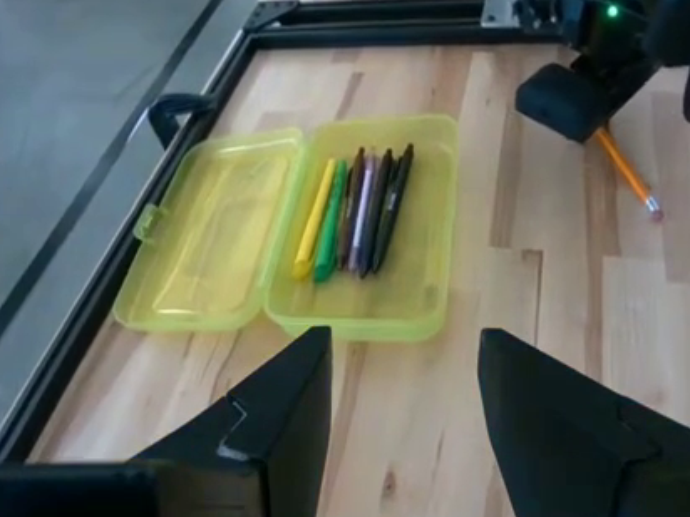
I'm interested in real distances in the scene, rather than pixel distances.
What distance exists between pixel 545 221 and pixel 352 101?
255mm

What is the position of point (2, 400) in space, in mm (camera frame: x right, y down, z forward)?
(-937, 390, 1494)

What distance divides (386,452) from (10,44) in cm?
320.2

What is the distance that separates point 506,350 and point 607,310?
337 mm

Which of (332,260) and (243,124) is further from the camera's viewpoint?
(243,124)

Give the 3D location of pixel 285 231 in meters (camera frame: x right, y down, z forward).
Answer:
(-0.050, -0.023, 0.460)

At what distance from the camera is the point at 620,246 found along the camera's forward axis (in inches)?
16.31

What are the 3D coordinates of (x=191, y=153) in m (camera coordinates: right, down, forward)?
(-0.162, -0.112, 0.576)

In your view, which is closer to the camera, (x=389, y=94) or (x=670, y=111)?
(x=670, y=111)

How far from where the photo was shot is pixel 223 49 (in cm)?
232.3

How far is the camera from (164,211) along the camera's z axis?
0.533m

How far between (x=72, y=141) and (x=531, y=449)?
240.3cm

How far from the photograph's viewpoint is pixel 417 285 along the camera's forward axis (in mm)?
433

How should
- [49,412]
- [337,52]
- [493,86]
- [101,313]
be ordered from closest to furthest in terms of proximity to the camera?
[49,412] < [101,313] < [493,86] < [337,52]

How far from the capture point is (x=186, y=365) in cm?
43.4

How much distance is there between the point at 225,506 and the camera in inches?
1.81

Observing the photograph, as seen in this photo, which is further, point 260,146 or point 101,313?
point 260,146

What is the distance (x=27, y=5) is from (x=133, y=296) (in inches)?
129.28

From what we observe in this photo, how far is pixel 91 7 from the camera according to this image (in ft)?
9.233

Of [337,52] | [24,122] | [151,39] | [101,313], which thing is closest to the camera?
[101,313]

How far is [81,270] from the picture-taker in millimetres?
1727

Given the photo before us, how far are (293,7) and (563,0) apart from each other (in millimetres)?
386

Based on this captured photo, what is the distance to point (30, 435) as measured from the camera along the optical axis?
16.54 inches
